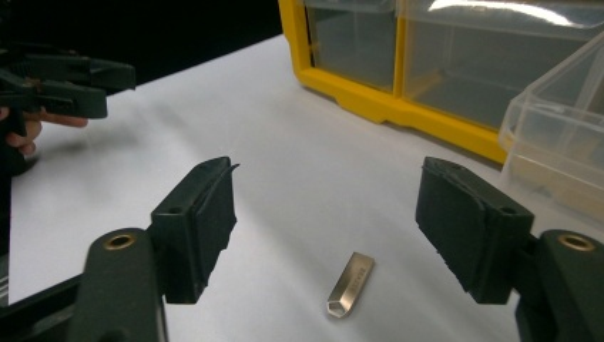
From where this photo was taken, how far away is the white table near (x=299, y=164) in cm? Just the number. 24.9
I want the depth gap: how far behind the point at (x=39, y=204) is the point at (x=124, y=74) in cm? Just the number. 4.6
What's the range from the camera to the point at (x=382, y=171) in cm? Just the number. 23.1
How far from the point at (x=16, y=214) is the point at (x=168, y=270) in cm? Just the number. 25.7
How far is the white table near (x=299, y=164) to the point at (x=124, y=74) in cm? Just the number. 19.5
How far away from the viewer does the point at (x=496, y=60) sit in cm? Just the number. 18.4
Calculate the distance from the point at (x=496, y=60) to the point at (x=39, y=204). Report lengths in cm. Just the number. 34.7
